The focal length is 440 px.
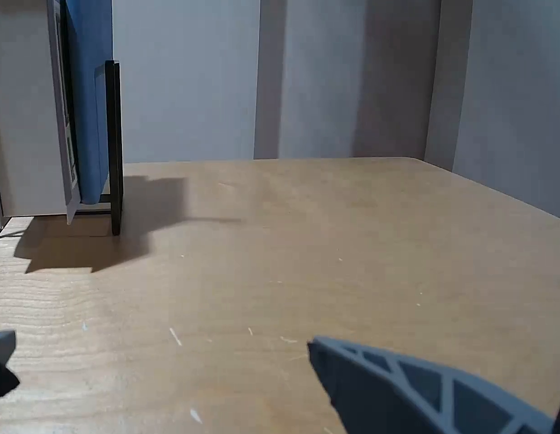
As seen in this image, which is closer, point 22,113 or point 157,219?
point 22,113

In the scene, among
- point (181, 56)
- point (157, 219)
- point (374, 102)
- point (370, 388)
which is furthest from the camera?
point (374, 102)

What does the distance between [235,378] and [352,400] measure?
0.385 ft

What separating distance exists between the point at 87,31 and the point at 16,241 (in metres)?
0.176

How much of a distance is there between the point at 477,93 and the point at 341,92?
0.495 m

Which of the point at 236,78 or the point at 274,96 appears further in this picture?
the point at 274,96

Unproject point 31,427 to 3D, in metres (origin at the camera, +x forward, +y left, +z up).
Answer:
(0.158, 0.098, -0.088)

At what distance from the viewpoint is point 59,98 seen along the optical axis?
24.3 centimetres

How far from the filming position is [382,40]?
68.57 inches

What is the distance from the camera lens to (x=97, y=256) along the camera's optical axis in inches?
12.28

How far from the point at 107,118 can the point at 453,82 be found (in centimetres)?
168.0

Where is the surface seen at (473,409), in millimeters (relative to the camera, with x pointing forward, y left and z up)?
(82, -36, -34)

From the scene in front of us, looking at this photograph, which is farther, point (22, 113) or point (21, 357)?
point (22, 113)

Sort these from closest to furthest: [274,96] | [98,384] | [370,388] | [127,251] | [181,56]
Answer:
[370,388] < [98,384] < [127,251] < [181,56] < [274,96]

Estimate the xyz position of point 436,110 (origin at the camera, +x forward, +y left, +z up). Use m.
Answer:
(1.842, -0.625, 0.416)

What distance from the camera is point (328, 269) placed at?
0.328 m

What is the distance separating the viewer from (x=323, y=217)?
0.430 meters

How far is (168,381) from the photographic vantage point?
199 millimetres

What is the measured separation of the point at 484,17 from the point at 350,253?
1628 millimetres

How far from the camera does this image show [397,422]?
86 millimetres

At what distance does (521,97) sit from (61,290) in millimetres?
1945

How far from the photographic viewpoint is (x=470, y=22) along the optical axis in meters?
1.625

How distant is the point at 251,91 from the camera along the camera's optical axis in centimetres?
143.6
